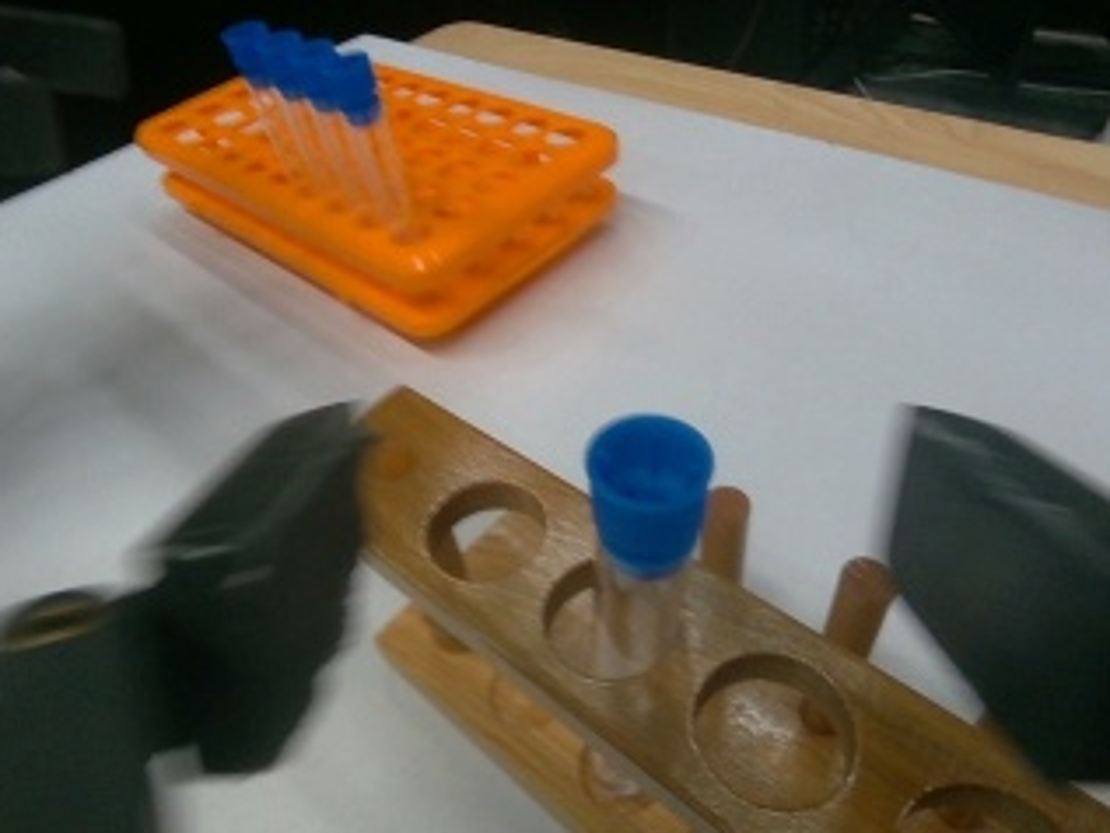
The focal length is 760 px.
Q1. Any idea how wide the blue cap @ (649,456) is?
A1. 1.4 centimeters.

